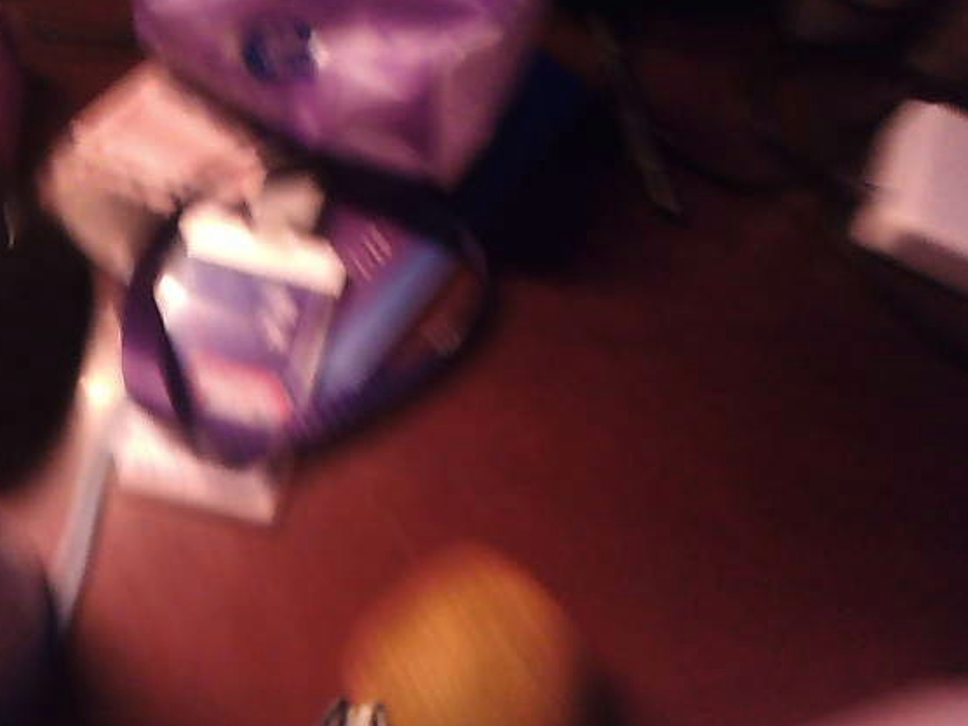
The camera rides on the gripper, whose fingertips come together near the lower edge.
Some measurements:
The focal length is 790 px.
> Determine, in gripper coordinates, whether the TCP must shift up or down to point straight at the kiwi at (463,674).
Down
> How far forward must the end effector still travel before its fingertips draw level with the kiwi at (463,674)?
3.6 inches
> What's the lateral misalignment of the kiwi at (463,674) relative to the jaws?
Right: 0.7 inches
